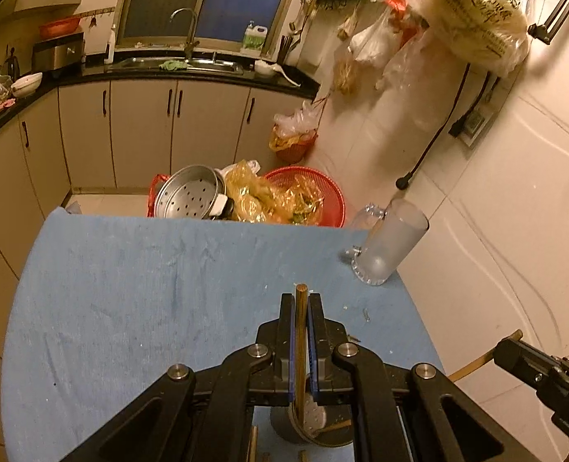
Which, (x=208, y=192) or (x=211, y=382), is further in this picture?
(x=208, y=192)

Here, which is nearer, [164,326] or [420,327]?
[164,326]

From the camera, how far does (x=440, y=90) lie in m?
0.429

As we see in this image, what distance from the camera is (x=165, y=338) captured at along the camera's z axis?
273 mm

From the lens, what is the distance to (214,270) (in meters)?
0.370

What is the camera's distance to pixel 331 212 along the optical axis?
2.756 ft

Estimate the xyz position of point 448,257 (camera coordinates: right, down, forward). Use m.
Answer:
(0.367, 0.058, 0.481)

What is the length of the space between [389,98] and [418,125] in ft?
0.808

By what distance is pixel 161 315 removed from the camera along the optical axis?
0.293 m

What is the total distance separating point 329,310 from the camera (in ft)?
1.236

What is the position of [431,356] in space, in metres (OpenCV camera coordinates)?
(0.258, 0.223, 0.354)

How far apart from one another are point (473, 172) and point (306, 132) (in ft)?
2.626

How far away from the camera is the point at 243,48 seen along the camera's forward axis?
134.8 cm

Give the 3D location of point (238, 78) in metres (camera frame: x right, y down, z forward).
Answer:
(-0.231, -0.733, 1.050)

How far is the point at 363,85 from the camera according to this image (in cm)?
79.0

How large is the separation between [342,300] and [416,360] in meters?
0.171

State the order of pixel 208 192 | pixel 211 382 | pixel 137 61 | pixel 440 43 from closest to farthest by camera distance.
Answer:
1. pixel 211 382
2. pixel 440 43
3. pixel 208 192
4. pixel 137 61

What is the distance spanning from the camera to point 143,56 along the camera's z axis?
3.818 feet

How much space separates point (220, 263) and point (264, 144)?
1101 millimetres

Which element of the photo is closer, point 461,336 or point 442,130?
point 461,336

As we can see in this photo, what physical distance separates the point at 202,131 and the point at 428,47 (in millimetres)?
1122

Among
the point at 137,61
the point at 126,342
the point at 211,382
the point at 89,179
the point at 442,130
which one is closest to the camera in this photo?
the point at 211,382

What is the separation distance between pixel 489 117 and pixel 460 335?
0.473 metres
